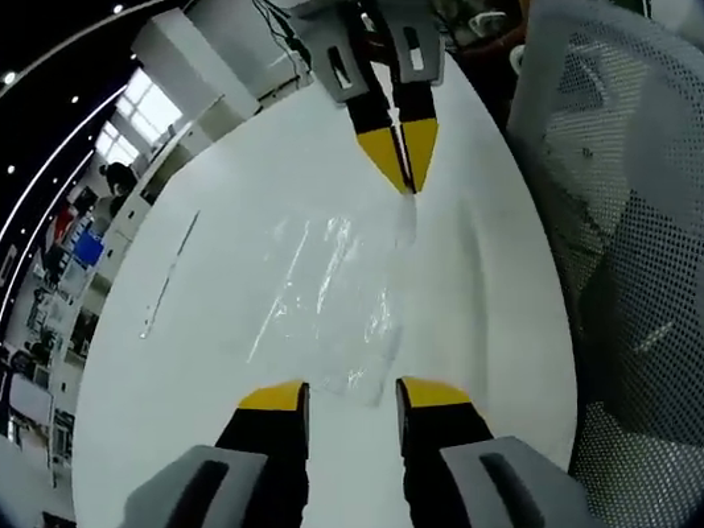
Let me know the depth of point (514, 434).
12.6 centimeters

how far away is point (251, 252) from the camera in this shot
35.7 centimeters

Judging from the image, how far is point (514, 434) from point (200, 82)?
496.2 centimeters

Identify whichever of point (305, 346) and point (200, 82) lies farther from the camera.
point (200, 82)

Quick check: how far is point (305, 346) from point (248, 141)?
63.0 centimeters

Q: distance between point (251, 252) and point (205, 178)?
49.6 centimeters

